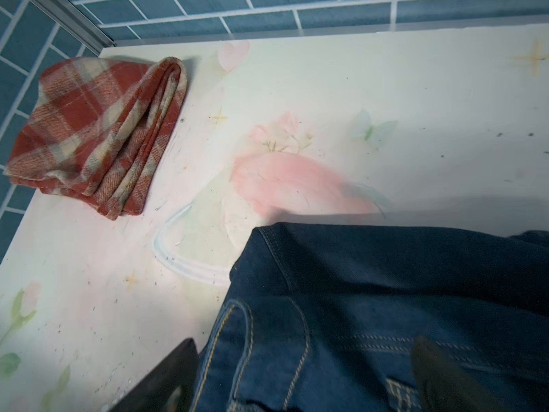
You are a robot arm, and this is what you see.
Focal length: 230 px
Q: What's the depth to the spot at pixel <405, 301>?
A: 14.3 cm
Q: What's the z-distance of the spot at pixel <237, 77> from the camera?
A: 32.7 cm
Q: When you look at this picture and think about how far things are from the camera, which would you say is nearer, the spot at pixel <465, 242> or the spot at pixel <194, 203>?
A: The spot at pixel <465, 242>
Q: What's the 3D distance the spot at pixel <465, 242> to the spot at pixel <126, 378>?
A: 35.3 cm
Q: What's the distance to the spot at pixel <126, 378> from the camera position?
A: 26.7 cm
